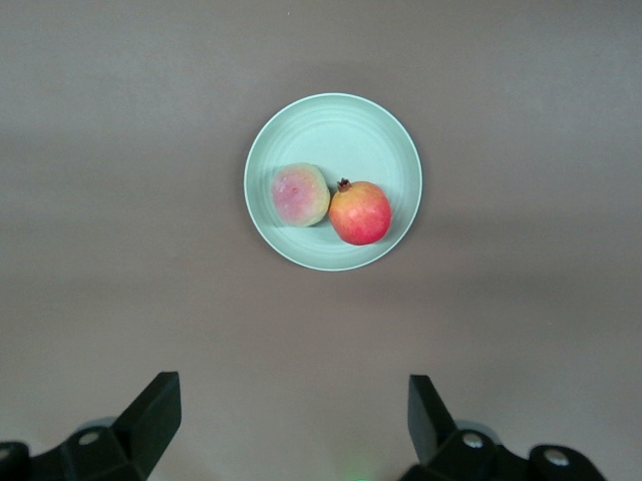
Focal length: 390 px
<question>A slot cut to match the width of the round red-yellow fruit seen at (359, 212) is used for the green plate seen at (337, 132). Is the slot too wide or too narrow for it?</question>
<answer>Too narrow.</answer>
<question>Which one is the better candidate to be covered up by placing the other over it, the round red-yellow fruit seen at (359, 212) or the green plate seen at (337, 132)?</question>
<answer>The round red-yellow fruit.</answer>
